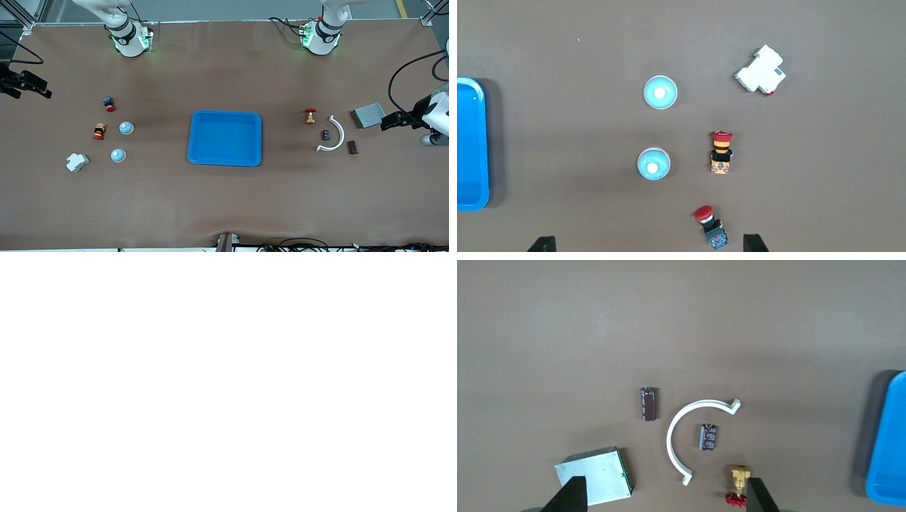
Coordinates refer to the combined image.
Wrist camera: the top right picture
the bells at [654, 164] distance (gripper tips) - 0.428 m
